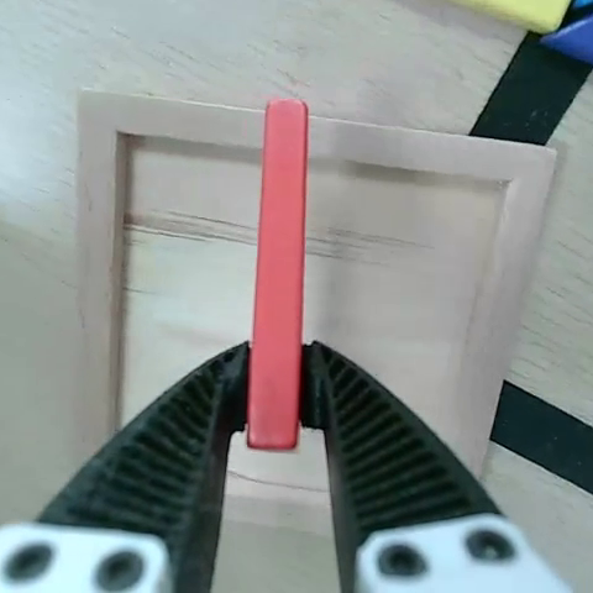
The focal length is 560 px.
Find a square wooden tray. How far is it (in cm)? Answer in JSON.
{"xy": [103, 261], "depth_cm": 16.5}
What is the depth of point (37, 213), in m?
0.163
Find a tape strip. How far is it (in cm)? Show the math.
Pixel: (540, 67)
Opposite edges: (499, 81), (561, 117)
Span in pixels = sqrt((561 - 499)^2 + (117 - 81)^2) = 72 px
Physical span ≈ 1.8 cm
Depth = focal length * physical span / span in pixels = 560 * 1.8 / 72 = 14.0 cm
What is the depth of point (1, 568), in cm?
7.1
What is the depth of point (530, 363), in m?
0.164
